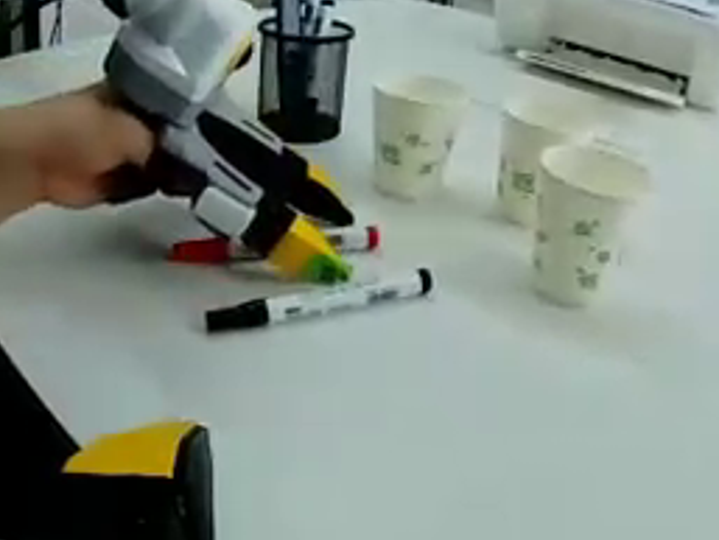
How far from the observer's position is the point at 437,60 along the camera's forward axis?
839mm

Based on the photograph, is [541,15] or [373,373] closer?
[373,373]

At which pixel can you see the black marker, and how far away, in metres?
[320, 306], 0.324 metres

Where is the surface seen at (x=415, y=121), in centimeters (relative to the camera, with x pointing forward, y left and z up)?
(40.6, -3.8, 10.5)

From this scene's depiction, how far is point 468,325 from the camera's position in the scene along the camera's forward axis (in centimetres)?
32.8

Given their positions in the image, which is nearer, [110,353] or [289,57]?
[110,353]

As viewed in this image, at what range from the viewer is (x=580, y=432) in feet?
0.853

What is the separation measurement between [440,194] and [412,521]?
293 millimetres

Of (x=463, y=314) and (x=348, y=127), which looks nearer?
(x=463, y=314)

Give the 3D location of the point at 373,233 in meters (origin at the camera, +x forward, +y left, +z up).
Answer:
(0.383, -0.009, 0.024)

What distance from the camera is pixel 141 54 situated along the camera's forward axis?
27.3 cm

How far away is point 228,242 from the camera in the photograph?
1.181 feet

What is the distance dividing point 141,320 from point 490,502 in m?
0.203

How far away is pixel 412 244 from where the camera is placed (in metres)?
0.398

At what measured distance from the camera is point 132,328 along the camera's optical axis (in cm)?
30.6

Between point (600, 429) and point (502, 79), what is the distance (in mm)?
638

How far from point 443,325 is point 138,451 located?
243mm

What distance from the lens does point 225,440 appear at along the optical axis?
25.1 cm
